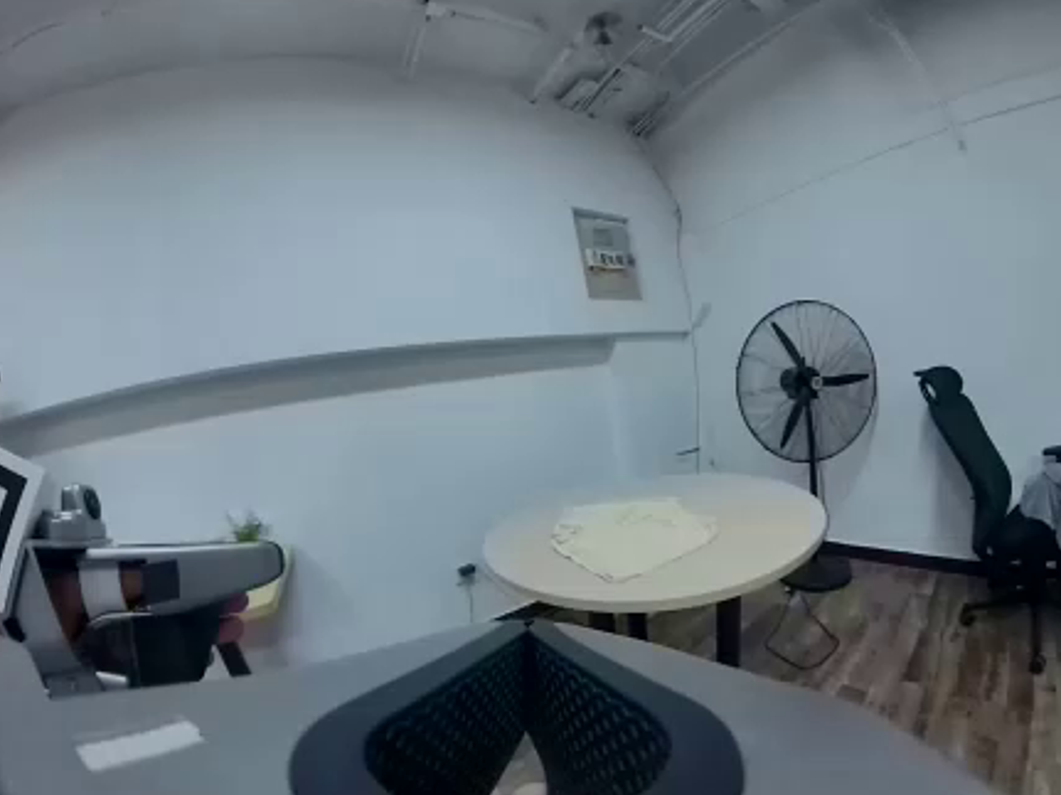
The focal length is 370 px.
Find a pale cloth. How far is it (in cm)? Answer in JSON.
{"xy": [619, 540], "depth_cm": 91.6}
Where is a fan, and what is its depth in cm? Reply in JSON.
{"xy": [806, 365], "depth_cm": 153.3}
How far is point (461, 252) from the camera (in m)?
1.605
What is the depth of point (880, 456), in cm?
151.7
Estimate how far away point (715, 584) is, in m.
0.621
